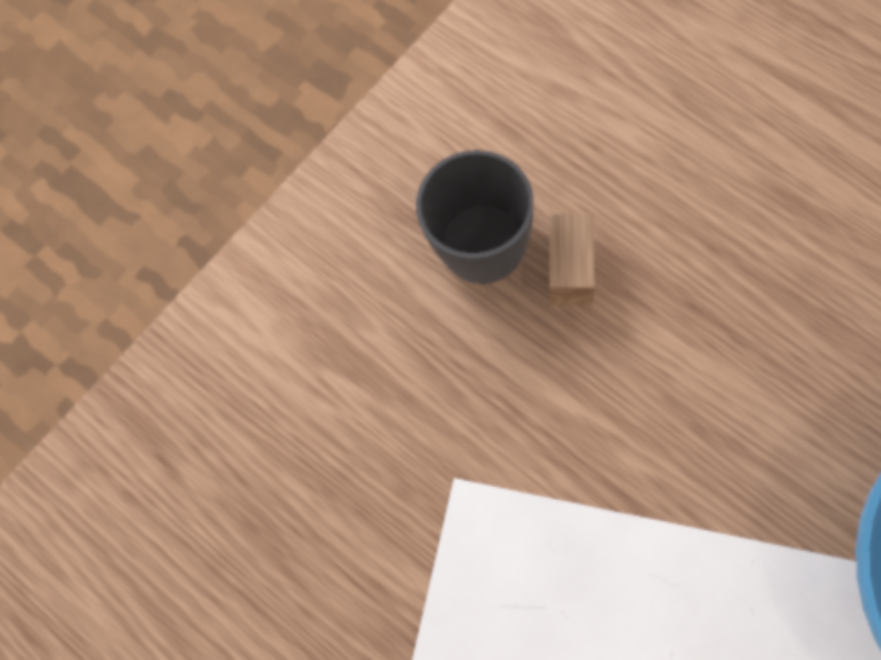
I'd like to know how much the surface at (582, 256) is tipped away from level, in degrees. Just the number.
0

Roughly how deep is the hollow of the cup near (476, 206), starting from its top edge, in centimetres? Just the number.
4.7

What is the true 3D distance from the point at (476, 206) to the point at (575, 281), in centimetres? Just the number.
7.3

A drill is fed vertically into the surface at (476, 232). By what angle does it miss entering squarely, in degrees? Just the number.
0

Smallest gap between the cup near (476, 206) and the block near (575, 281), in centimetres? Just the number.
0.8

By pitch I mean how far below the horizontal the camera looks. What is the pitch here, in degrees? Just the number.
71

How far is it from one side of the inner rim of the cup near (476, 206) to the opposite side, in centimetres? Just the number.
5.0

